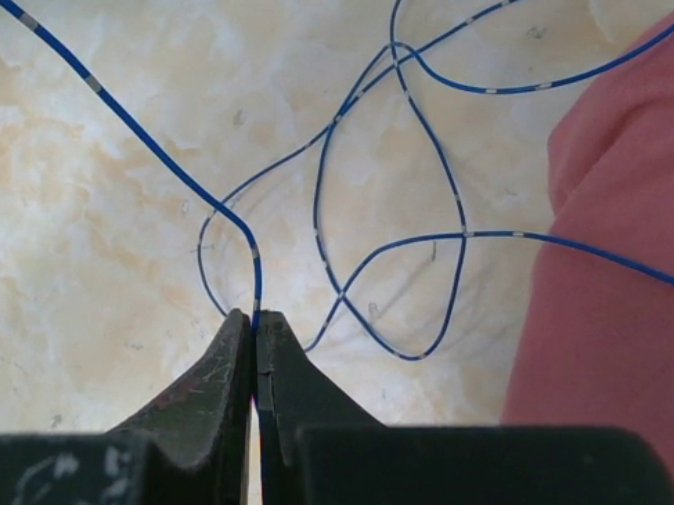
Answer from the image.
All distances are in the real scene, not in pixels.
Between point <629, 136> and point <46, 411>, the distance is 11.1 inches.
Between point <94, 313> and point <79, 57>, the distance is 5.5 inches.
Between point <529, 213> and point <671, 269>, the distance is 2.6 inches.
The camera depth at point <629, 136> is 6.2 inches.
In terms of distance to the camera, between point <247, 224> and point <671, 269> the larger belongs to point <247, 224>.
The distance from the camera to point <46, 411> is 11.5 inches.
From the lens, point <79, 57> is about 12.2 inches away.
The range from the camera to point <94, 313> is 11.2 inches.
